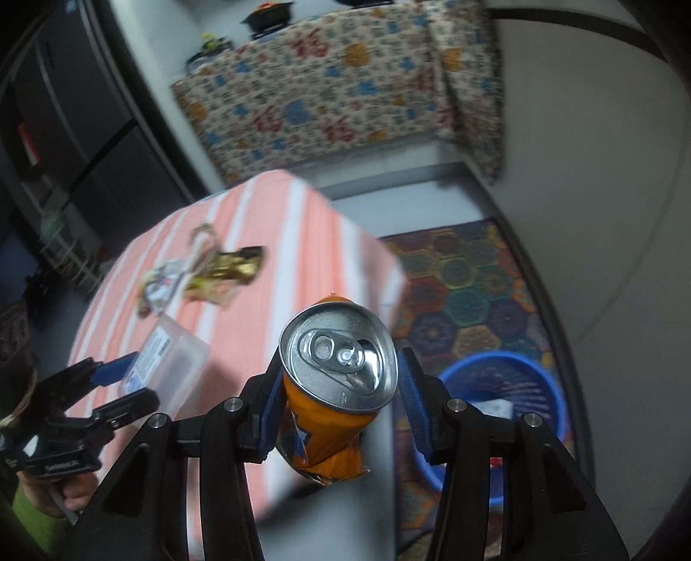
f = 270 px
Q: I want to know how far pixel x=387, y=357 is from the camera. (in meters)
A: 0.095 meters.
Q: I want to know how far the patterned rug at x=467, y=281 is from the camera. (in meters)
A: 0.759 meters.
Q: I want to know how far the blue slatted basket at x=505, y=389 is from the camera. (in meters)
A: 0.426 meters.
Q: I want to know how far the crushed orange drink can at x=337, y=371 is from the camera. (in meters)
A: 0.087 meters.
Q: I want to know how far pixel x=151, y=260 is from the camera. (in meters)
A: 0.437 meters.
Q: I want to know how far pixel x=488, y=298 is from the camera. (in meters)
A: 0.702 meters.
